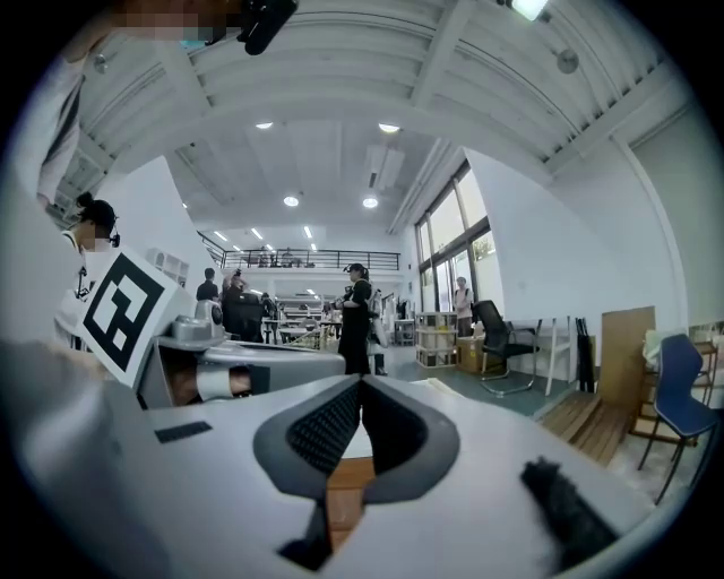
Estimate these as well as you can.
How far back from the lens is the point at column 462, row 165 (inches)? I'd say 129 inches.
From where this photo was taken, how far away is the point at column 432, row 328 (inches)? Somewhere near 100 inches.
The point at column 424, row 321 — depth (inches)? It's 103 inches away.
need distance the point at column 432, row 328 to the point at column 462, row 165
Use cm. roughly 397 centimeters
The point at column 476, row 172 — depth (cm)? Roughly 257 centimeters.
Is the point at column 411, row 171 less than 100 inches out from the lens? no
